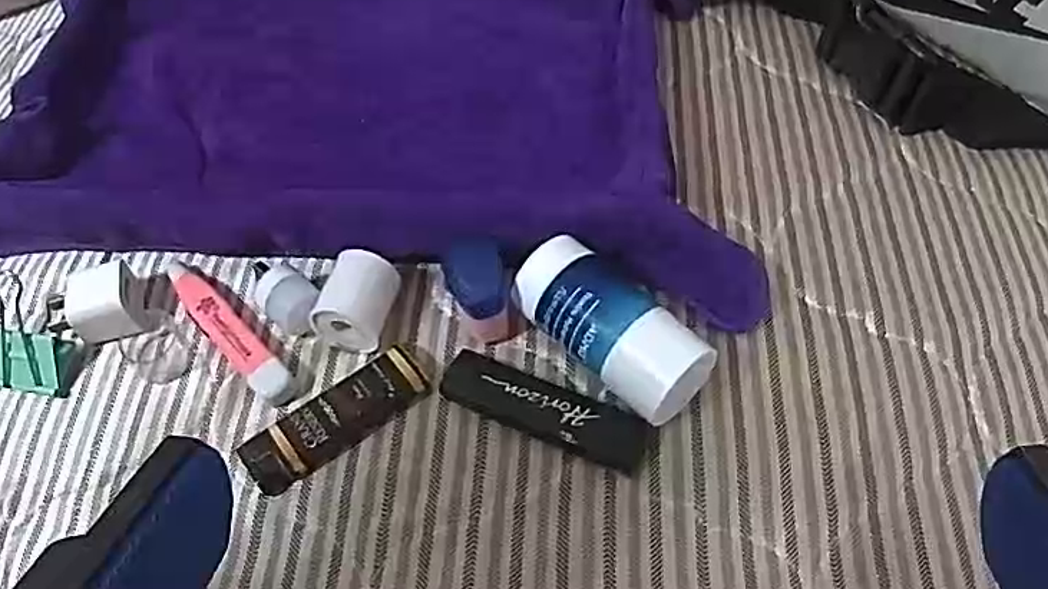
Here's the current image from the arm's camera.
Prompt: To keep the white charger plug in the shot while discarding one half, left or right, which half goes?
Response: right

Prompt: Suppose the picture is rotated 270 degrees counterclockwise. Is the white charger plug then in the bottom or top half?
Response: top

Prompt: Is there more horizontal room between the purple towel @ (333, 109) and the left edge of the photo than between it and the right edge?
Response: no

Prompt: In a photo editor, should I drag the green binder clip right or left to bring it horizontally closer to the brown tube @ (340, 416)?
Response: right

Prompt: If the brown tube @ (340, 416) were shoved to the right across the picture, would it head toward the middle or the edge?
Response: the middle

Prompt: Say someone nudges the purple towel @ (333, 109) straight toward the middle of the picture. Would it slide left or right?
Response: right

